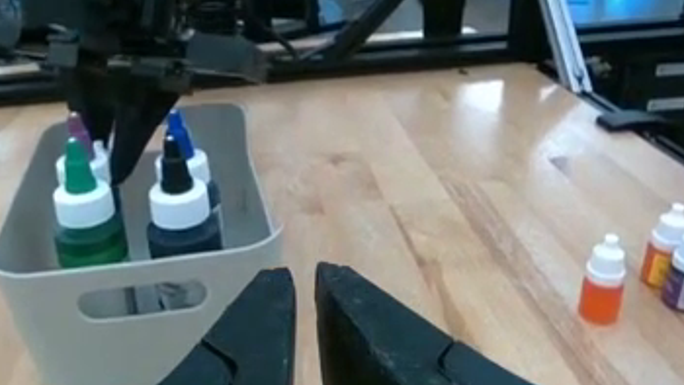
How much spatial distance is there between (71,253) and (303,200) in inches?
8.88

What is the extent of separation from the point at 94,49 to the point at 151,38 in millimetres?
34

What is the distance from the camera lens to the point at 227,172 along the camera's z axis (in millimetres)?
455

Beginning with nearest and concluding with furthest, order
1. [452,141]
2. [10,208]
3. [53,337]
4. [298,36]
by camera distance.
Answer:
[53,337] < [10,208] < [452,141] < [298,36]

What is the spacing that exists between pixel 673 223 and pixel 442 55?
0.433 m

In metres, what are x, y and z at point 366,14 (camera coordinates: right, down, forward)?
(0.026, -0.205, 0.738)

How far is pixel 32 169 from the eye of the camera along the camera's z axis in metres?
0.346

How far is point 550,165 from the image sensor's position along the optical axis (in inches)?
20.92

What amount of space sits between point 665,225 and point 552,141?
206mm

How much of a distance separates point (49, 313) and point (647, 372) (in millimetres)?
283

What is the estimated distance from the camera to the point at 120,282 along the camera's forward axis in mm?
269

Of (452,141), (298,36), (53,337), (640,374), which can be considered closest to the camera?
(53,337)

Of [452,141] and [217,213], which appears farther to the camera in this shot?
[452,141]

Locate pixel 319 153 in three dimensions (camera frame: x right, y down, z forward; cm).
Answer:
(-2.1, -3.4, 55.8)

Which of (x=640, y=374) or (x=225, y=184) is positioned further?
(x=225, y=184)

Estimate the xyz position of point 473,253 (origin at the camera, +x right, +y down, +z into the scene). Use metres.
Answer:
(0.081, 0.038, 0.421)

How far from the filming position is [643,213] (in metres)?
0.465

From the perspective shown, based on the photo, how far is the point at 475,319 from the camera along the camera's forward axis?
36.4 cm

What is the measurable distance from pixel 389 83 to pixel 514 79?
0.133m

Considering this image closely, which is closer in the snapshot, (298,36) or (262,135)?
(262,135)

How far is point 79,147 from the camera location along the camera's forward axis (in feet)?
0.930

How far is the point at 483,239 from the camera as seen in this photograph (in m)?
0.435

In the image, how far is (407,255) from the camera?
0.421 meters
